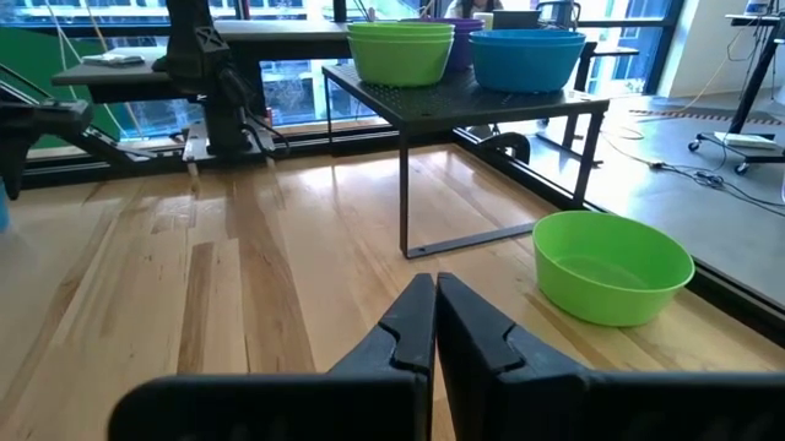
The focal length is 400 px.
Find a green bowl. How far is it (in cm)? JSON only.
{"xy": [615, 268], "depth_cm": 36.7}
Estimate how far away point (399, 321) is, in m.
0.07
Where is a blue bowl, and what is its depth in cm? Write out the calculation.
Pixel: (519, 69)
Edge pixels: (475, 67), (573, 67)
Size in the image = 573 − 475 = 98 px
Physical size ≈ 9.8 cm
Distance from the camera = focal length × physical size / size in the image = 400 × 9.8 / 98 = 40.0 cm
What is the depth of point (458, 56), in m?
0.53
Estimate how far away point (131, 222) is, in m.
0.45
